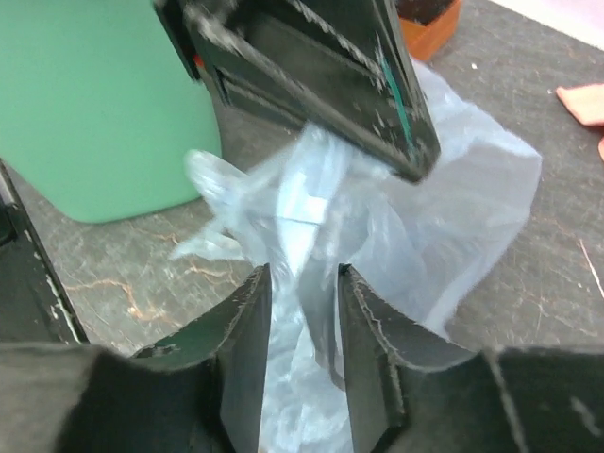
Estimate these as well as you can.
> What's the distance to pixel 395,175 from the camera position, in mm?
138 mm.
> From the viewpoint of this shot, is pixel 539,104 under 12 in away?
No.
